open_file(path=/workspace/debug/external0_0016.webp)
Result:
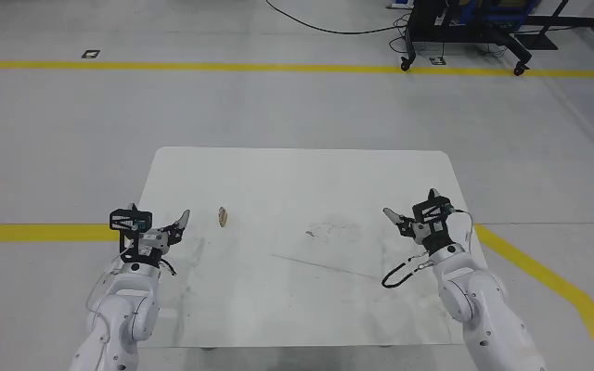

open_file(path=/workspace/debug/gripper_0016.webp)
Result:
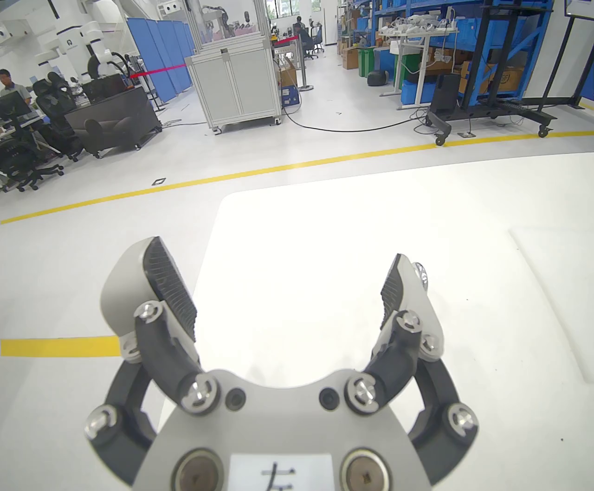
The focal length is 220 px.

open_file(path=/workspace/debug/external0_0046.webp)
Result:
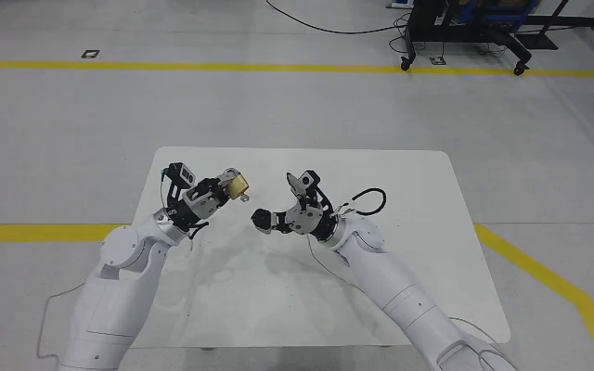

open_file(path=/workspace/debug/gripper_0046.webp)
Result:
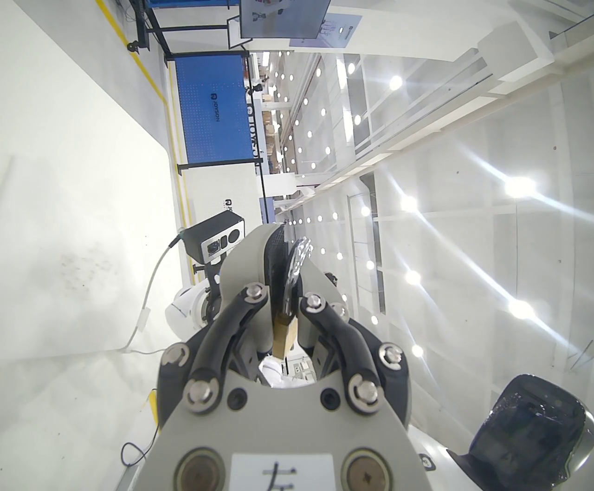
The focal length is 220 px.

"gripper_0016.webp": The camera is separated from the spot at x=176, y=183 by 2.19 m.
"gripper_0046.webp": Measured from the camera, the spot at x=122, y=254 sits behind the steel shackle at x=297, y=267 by 0.26 m.
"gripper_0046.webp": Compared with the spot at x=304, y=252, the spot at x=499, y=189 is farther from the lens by 2.59 m.
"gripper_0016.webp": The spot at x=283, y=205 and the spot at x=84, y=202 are 2.86 m apart.
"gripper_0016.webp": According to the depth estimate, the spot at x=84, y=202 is 2.25 m from the camera.
